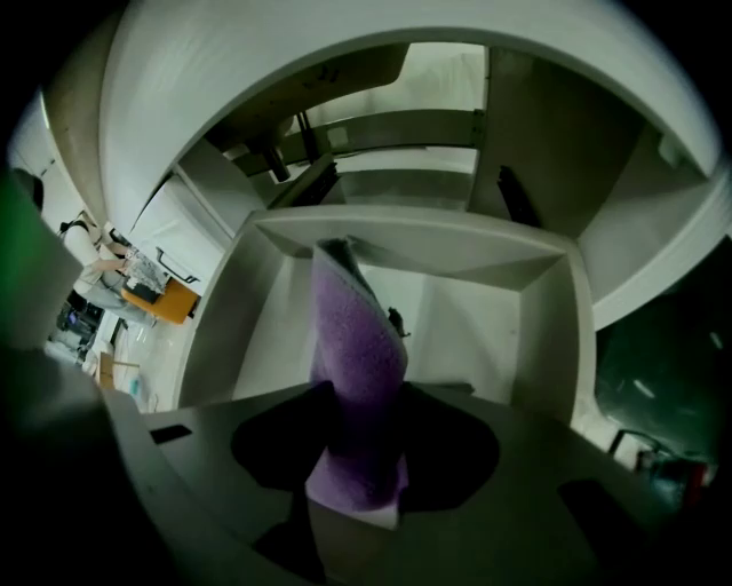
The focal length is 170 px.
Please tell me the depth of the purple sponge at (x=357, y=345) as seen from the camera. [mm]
approximately 83 millimeters
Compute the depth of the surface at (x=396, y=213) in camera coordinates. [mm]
approximately 90 millimeters
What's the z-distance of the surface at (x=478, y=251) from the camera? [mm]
approximately 89 millimeters
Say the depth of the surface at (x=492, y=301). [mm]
approximately 111 millimeters
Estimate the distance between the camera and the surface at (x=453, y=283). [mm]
approximately 121 millimeters
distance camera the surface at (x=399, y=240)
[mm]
approximately 103 millimeters
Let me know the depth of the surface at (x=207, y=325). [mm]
approximately 103 millimeters
